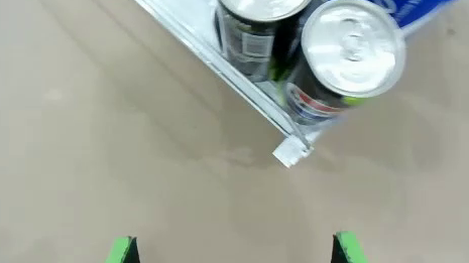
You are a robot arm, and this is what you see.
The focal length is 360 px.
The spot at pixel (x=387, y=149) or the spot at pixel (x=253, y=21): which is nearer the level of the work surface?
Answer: the spot at pixel (x=387, y=149)
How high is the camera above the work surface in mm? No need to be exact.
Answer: 291 mm
